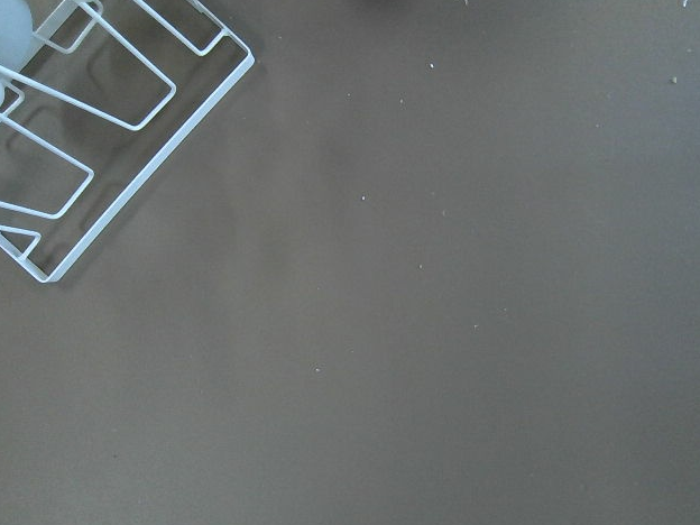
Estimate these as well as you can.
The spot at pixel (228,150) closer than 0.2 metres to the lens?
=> No.
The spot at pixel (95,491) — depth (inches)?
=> 15.2 inches.
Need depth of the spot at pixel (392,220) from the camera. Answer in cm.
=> 38.7 centimetres.
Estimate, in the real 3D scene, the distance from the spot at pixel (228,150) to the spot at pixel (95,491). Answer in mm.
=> 272 millimetres.
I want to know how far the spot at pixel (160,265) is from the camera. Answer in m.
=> 0.388 metres.
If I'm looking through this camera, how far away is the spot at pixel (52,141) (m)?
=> 0.390 metres.
